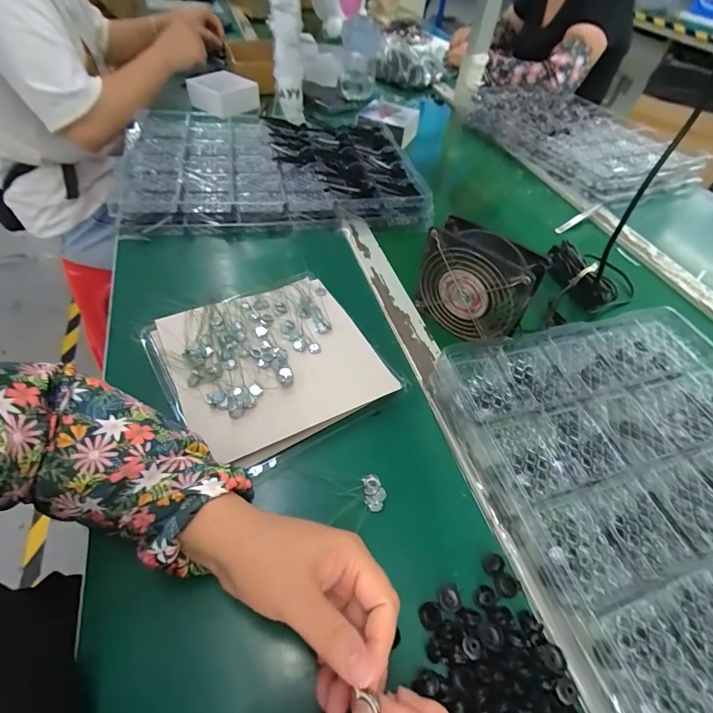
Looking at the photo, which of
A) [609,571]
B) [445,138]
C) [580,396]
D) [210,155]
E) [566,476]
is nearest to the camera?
[609,571]

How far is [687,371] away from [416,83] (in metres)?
1.118

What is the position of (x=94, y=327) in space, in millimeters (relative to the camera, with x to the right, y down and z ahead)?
(-764, -86, 1148)

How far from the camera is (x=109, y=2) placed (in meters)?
1.197

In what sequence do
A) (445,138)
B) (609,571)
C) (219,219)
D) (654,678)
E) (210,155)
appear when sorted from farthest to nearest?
(445,138)
(210,155)
(219,219)
(609,571)
(654,678)

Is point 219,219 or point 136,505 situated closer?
point 136,505

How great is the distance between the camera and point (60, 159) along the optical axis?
80.2 cm

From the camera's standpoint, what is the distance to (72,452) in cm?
26.1

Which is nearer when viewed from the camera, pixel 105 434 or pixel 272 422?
pixel 105 434

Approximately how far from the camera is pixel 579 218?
0.680 meters

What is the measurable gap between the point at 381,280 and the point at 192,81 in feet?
2.289

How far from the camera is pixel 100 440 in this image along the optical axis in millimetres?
266

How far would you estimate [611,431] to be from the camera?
1.173 ft

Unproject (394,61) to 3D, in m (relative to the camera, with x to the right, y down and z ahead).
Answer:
(0.110, -0.856, 1.142)

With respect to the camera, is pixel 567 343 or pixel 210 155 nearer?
pixel 567 343

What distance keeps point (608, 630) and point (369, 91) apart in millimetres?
1198

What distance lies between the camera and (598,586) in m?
0.270

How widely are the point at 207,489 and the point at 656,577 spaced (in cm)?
31.6

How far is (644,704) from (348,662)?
188 mm

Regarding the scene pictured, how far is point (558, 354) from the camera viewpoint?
16.02 inches

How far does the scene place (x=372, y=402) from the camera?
37.3 cm

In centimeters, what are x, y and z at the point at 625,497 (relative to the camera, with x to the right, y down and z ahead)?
(21.5, 11.3, 31.5)

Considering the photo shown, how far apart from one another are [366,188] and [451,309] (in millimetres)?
257
